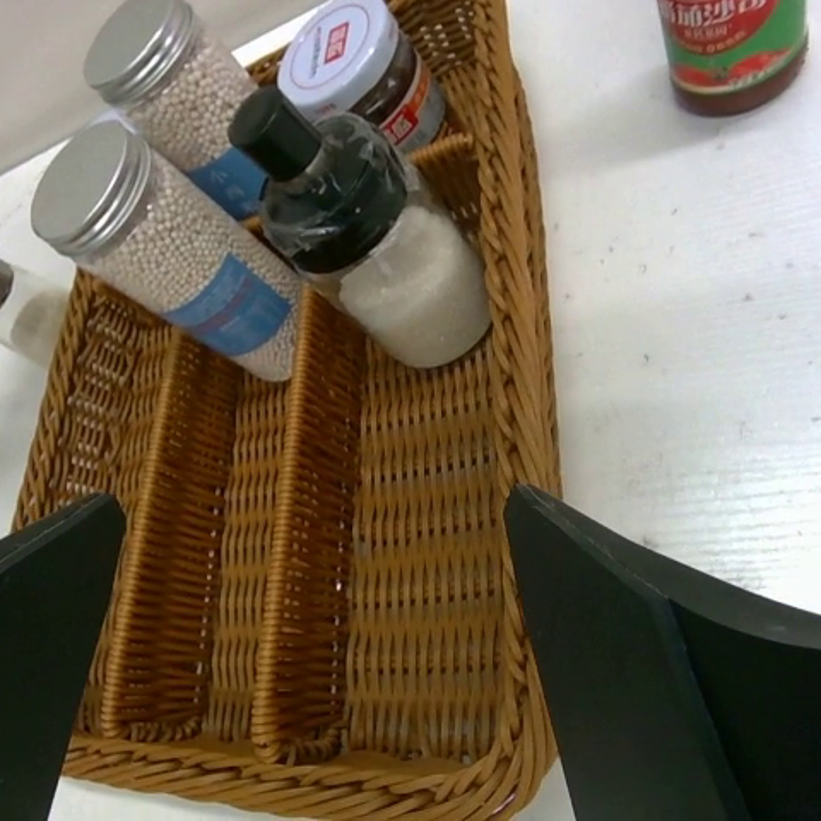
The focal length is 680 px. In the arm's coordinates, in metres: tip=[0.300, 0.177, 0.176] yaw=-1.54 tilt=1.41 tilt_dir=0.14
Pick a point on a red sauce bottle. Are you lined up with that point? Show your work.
Red sauce bottle: pixel (736, 52)
Going straight down, the gripper lands at: (537, 622)
Offset right in the image ≈ 0.128 m
Offset up in the image ≈ 0.202 m
Image right, in the arm's axes = (cos(yaw), sin(yaw)) = (cos(-1.54), sin(-1.54)) = (0.031, -1.000)
Image up, in the arm's axes = (-sin(yaw), cos(yaw)) = (1.000, 0.031)
Move = offset right × image right + offset up × image up = 0.128 × (0.031, -1.000) + 0.202 × (1.000, 0.031) = (0.206, -0.122) m
New position = tip + move = (0.300, 0.177) + (0.206, -0.122) = (0.506, 0.055) m
Distance to move = √(0.206² + (-0.122)²) = 0.239 m
Lined up (within 0.02 m)? 0.239 ≥ 0.02, so no
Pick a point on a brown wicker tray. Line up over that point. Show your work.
Brown wicker tray: pixel (315, 654)
Going straight down, the gripper lands at: (537, 622)
Offset right in the image ≈ -0.084 m
Offset up in the image ≈ -0.007 m
Image right, in the arm's axes = (cos(yaw), sin(yaw)) = (cos(-1.54), sin(-1.54)) = (0.031, -1.000)
Image up, in the arm's axes = (-sin(yaw), cos(yaw)) = (1.000, 0.031)
Move = offset right × image right + offset up × image up = -0.084 × (0.031, -1.000) + (-0.007) × (1.000, 0.031) = (-0.010, 0.084) m
New position = tip + move = (0.300, 0.177) + (-0.010, 0.084) = (0.290, 0.261) m
Distance to move = √((-0.010)² + 0.084²) = 0.085 m
Lined up already (within 0.02 m)? 0.085 ≥ 0.02, so no
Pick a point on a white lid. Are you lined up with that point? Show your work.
White lid: pixel (337, 59)
Going straight down, the gripper lands at: (537, 622)
Offset right in the image ≈ -0.017 m
Offset up in the image ≈ 0.230 m
Image right, in the arm's axes = (cos(yaw), sin(yaw)) = (cos(-1.54), sin(-1.54)) = (0.031, -1.000)
Image up, in the arm's axes = (-sin(yaw), cos(yaw)) = (1.000, 0.031)
Move = offset right × image right + offset up × image up = -0.017 × (0.031, -1.000) + 0.230 × (1.000, 0.031) = (0.229, 0.024) m
New position = tip + move = (0.300, 0.177) + (0.229, 0.024) = (0.529, 0.201) m
Distance to move = √(0.229² + 0.024²) = 0.230 m
Lined up (within 0.02 m)? 0.230 ≥ 0.02, so no
